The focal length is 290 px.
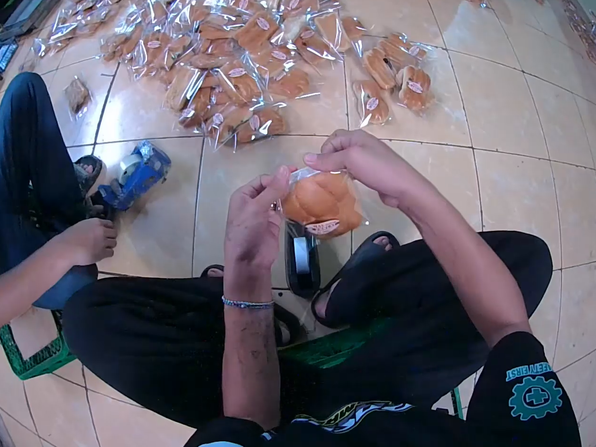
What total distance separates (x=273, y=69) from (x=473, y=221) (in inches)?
28.36

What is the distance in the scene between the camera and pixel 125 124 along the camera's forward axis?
751 mm

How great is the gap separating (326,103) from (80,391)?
1197 millimetres

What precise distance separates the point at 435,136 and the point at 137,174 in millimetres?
842

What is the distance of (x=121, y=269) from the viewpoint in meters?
0.64

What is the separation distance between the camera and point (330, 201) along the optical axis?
35.2 cm

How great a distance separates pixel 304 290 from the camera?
60.9cm

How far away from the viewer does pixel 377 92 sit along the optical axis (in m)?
0.76

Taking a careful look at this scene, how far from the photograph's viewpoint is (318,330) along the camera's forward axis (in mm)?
690

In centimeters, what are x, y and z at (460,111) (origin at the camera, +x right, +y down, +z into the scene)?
(52.2, -35.0, 77.8)

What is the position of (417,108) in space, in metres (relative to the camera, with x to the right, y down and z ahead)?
(0.343, -0.324, 0.734)

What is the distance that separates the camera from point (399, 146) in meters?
0.76

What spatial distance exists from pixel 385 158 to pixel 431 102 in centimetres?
63.6

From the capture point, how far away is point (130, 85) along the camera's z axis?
0.76 metres

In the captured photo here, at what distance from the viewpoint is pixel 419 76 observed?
0.72 m

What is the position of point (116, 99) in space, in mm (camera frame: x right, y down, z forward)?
(-604, -402, 764)

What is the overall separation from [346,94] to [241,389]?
2.517 ft

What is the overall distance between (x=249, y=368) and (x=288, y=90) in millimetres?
705
